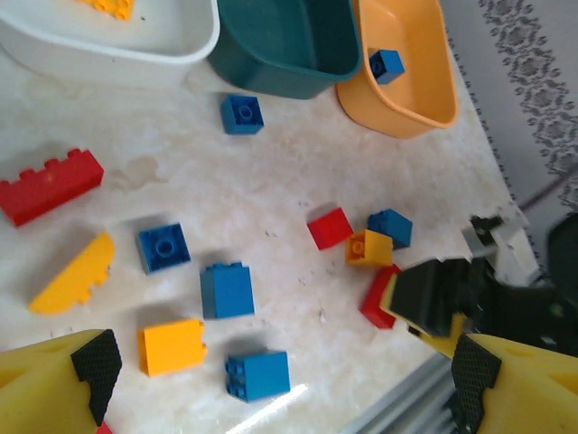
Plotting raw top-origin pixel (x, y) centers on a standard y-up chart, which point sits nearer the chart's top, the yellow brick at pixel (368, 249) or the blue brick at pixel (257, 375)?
the blue brick

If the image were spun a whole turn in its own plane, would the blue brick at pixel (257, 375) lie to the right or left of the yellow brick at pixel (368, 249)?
left

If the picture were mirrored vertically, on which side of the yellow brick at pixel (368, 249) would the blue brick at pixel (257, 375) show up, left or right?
left

